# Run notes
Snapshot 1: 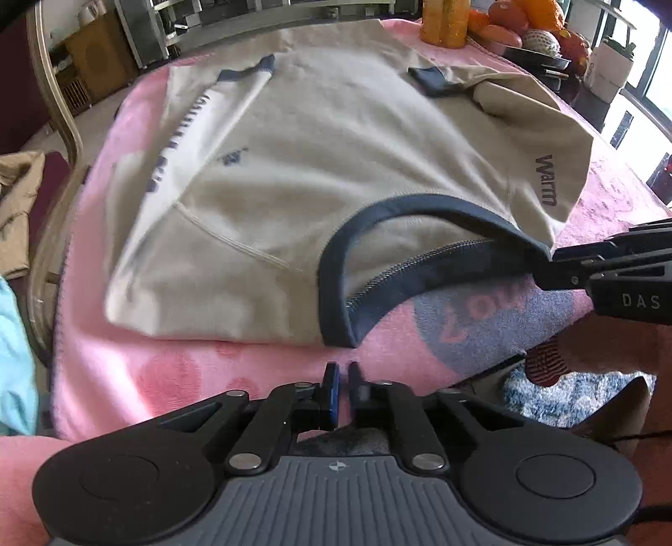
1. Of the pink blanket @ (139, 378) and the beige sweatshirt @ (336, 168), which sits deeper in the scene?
the beige sweatshirt
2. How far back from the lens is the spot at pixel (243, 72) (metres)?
0.363 meters
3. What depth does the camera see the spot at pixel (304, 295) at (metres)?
0.193 meters
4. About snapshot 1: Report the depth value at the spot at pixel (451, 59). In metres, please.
0.398 meters
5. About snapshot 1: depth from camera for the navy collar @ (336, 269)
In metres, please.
0.185 meters
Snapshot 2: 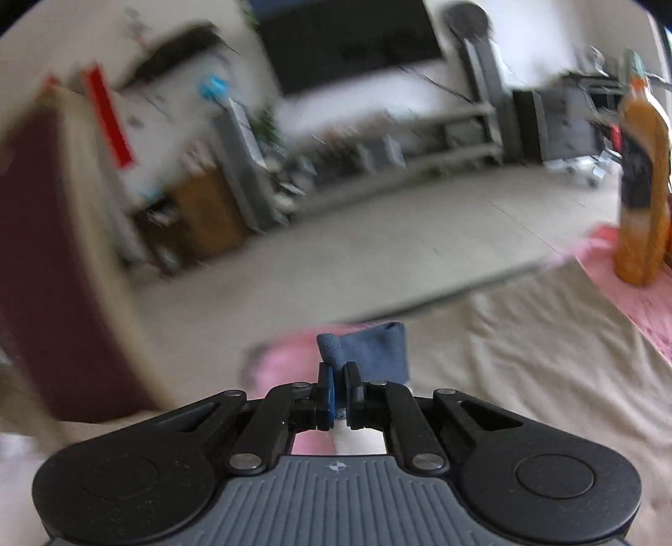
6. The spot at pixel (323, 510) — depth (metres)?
0.047 meters
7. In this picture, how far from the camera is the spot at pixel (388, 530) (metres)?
0.042 meters
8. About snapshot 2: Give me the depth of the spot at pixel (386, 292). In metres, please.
1.197 meters
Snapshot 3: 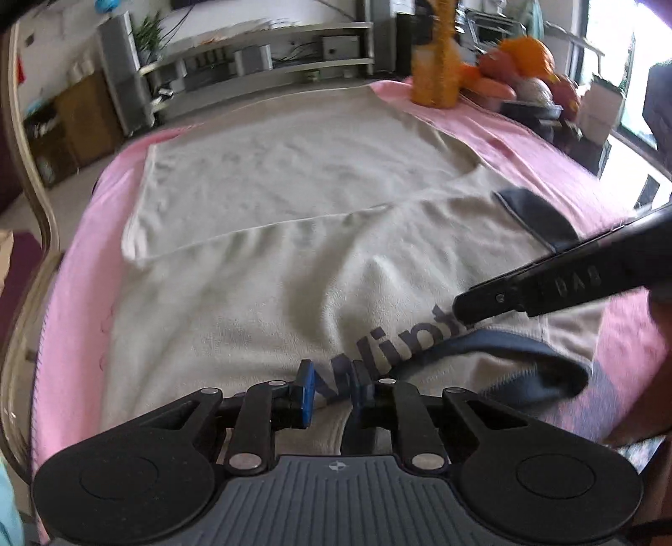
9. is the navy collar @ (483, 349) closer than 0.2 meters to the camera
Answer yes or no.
yes
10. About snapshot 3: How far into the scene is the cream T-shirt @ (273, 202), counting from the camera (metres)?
0.280 meters
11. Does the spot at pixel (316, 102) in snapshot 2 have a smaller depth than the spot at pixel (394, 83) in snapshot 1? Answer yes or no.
no
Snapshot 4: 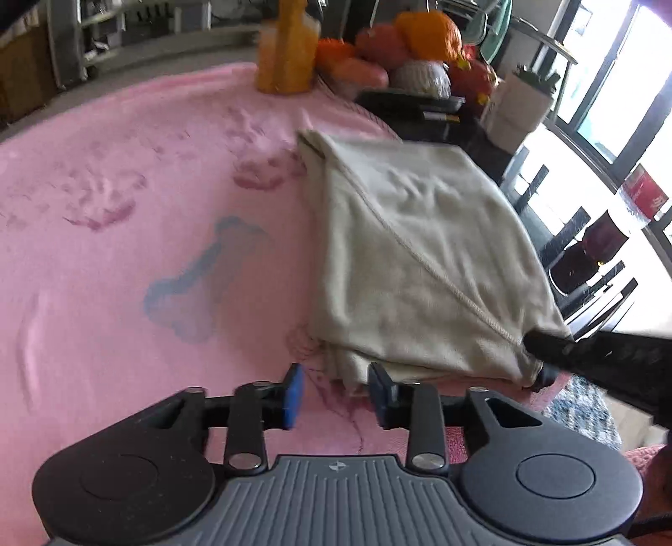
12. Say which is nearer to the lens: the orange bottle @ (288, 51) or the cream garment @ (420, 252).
the cream garment
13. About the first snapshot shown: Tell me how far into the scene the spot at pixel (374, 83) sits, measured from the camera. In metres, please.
0.329 meters
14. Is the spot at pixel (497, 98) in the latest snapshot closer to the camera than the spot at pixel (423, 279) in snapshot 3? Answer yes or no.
no
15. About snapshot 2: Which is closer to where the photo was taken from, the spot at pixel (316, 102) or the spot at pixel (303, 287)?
the spot at pixel (303, 287)
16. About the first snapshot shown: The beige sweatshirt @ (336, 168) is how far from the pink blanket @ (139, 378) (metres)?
0.224 meters
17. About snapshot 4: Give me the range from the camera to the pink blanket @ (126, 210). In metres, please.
0.212 meters
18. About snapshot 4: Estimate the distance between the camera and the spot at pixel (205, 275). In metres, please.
0.194 meters
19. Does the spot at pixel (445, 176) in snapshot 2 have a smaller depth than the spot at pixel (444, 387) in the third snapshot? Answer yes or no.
no
